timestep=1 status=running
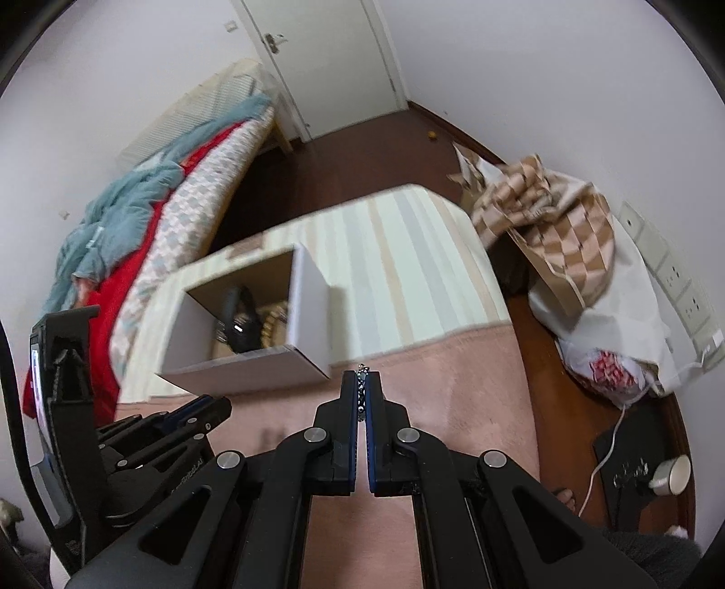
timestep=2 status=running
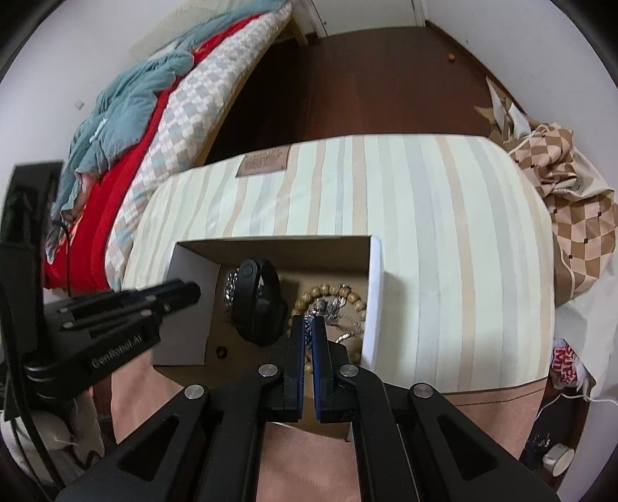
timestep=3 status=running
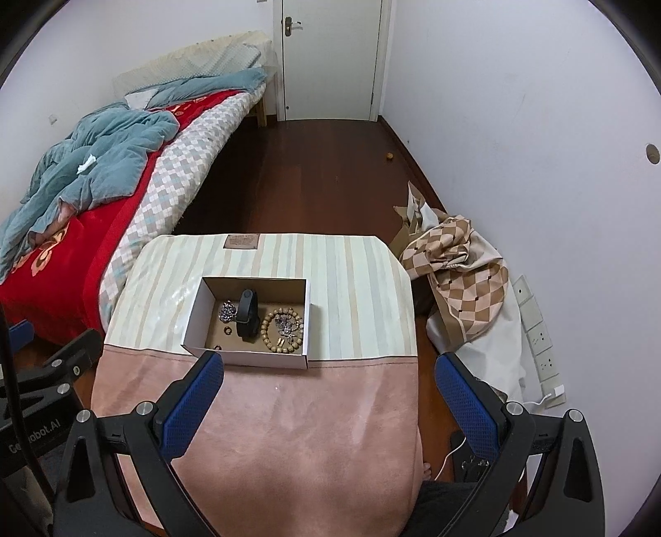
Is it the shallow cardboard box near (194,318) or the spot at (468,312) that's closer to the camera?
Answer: The shallow cardboard box near (194,318).
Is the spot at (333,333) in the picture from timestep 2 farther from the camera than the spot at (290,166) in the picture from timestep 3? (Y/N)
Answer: N.
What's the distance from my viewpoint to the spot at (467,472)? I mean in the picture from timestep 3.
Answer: ~0.566 meters.
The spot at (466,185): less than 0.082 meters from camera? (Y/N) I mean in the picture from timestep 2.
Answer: N.
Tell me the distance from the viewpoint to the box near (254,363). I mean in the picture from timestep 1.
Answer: ~0.220 meters.
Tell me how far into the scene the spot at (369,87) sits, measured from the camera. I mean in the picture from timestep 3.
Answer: ~1.789 meters.
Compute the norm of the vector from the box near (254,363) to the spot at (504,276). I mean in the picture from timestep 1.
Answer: ~0.659 meters.
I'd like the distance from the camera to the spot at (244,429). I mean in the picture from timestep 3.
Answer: ~0.314 meters.
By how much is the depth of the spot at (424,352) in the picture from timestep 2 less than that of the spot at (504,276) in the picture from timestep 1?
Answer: 0.501 meters.
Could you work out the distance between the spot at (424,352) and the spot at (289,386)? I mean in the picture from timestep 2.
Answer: ~0.141 meters.
